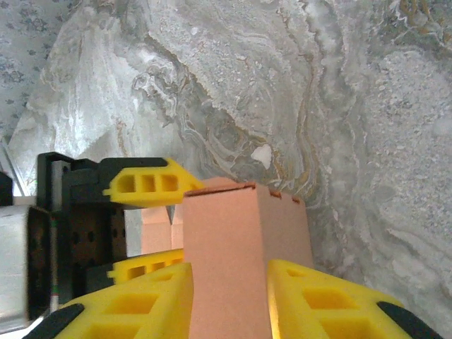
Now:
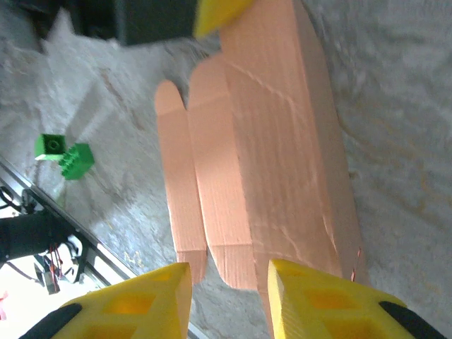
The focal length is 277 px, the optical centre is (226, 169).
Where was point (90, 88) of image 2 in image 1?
[103, 134]
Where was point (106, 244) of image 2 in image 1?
hidden
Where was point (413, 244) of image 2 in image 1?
out of view
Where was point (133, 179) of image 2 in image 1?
hidden
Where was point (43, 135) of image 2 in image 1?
hidden
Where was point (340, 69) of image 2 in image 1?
[329, 237]
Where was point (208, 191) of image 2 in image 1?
hidden
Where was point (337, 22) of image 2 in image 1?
[339, 189]
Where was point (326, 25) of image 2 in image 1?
[329, 187]
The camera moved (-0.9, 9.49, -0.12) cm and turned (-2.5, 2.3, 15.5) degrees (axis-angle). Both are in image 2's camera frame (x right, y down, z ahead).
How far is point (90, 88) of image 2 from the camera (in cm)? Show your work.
In image 1: (103, 134)
Lens distortion: small
Corrected for the turn = (103, 134) rotated by (2.5, -2.3, -15.5) degrees = (82, 158)
Parallax in y = 158 - 88 = 70 px
Pixels from centre = 158 - 169 = -11 px
Depth = (focal length × move down - pixels from centre × move ahead) / parallax = (277 × 9.49 - (-11) × (-0.12)) / 70 = (2628.73 - 1.32) / 70 = 2627.41 / 70 = 37.5 cm
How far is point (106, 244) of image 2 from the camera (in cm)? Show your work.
In image 1: hidden, so can't triangulate
Estimated depth ≈ 36.4 cm
